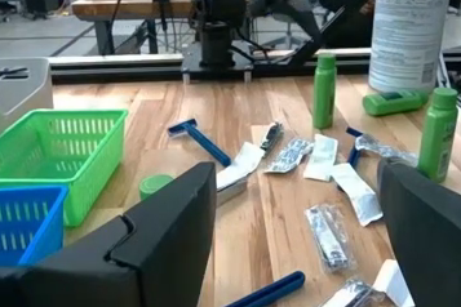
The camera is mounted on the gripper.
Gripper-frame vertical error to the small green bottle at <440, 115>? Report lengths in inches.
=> Down 3.1 in.
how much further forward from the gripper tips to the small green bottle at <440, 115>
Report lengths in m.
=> 0.281 m.
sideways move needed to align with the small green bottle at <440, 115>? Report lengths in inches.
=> Right 6.2 in.
